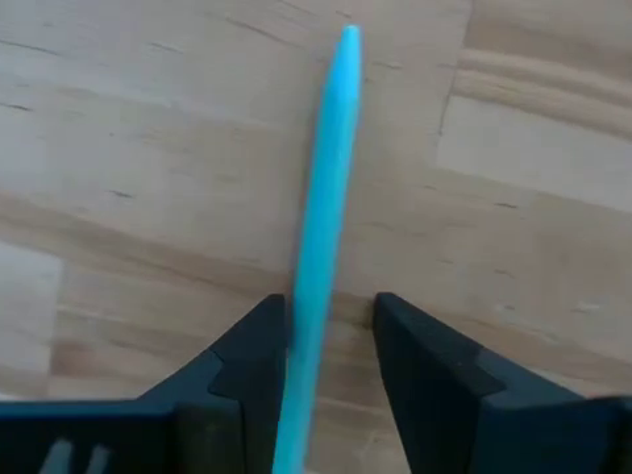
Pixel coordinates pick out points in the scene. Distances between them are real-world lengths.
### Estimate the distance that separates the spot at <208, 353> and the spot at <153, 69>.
About 7.0 cm

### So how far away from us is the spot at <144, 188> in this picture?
About 10.5 cm

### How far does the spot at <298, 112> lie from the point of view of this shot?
About 10.1 cm

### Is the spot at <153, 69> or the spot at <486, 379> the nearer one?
The spot at <486, 379>

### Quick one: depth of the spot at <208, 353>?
About 7.1 cm

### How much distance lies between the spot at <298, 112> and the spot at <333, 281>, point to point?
About 4.2 cm

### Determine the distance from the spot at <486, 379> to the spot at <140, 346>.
About 8.7 cm

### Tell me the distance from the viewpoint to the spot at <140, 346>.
About 11.2 cm

